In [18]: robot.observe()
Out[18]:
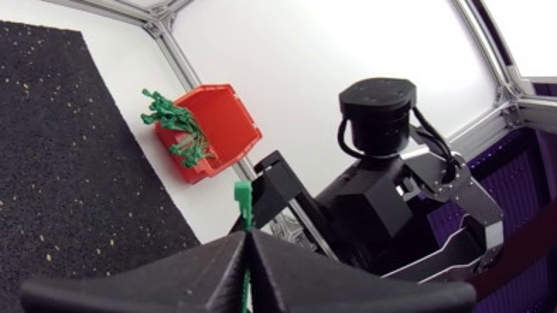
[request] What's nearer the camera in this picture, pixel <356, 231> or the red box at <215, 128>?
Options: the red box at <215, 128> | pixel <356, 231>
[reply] pixel <356, 231>
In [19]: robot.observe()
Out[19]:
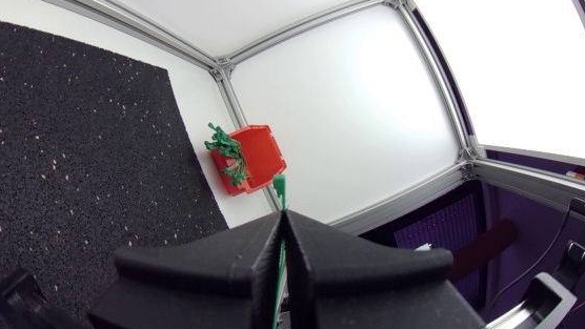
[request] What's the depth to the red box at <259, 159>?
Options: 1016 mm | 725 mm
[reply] 725 mm
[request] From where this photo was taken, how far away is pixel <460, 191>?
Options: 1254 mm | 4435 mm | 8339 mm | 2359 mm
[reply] 2359 mm
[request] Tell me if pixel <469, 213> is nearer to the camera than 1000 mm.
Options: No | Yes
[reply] No
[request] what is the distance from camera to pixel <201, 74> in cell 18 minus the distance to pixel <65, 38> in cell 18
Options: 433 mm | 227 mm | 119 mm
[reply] 433 mm
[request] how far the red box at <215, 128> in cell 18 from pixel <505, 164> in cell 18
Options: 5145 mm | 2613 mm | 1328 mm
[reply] 2613 mm
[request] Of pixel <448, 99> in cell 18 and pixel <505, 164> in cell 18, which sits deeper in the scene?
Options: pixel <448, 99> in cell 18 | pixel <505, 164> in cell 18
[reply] pixel <505, 164> in cell 18
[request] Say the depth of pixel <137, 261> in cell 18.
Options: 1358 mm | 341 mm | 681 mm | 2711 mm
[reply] 341 mm
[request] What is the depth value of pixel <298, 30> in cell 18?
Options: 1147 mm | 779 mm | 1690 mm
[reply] 779 mm
